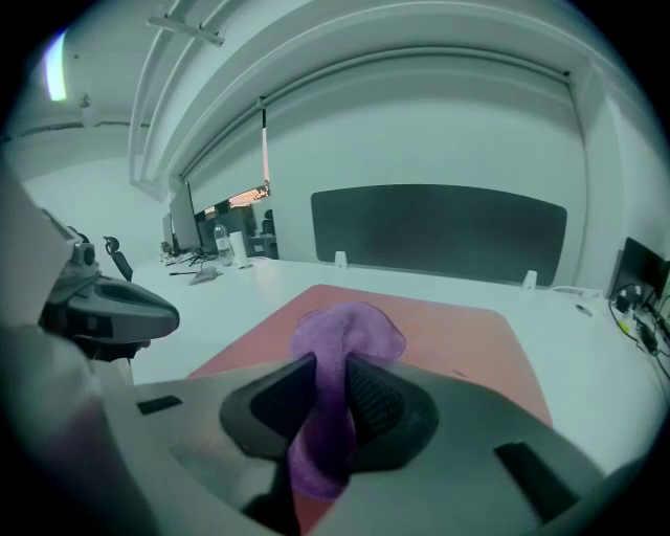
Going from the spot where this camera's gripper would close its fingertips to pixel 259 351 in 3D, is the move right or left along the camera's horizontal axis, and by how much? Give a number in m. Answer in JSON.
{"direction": "left", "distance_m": 0.107}

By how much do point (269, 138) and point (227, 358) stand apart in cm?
111.8

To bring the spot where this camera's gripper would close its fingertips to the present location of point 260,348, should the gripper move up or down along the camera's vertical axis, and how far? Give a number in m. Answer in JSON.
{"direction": "down", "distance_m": 0.064}

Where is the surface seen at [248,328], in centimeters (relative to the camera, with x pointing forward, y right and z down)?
(26.4, -16.1, 10.5)

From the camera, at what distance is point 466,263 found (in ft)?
1.183

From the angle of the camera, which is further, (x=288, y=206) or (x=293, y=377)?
(x=288, y=206)

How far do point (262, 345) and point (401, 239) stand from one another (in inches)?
16.26

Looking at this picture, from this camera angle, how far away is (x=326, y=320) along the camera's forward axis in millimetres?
115

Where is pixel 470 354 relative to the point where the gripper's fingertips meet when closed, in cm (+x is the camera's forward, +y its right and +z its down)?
(5.9, 19.6, 6.2)

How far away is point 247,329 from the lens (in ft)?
0.857

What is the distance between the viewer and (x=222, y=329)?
0.258 metres

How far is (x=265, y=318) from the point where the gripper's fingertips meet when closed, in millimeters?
228

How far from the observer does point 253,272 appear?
55.3cm

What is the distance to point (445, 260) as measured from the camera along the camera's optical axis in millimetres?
385

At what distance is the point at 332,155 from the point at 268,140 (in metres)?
0.471

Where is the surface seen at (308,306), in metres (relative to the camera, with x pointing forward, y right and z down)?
(0.320, -0.055, 0.072)

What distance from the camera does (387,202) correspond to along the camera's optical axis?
1.305 ft

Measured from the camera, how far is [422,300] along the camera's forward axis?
30.6 centimetres

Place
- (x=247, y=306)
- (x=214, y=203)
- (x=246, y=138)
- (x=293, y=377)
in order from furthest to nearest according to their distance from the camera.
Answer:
(x=214, y=203)
(x=246, y=138)
(x=247, y=306)
(x=293, y=377)

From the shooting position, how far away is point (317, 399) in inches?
3.79

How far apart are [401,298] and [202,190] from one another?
1904mm

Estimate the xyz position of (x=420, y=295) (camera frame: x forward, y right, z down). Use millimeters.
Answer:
(331, 193, 55)

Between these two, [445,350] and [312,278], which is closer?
[445,350]

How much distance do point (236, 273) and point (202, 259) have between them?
1.880 feet

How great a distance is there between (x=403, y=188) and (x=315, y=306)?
1.197 feet

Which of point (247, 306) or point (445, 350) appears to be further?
point (247, 306)

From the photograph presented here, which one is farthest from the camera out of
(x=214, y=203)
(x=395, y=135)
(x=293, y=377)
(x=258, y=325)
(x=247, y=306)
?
(x=214, y=203)
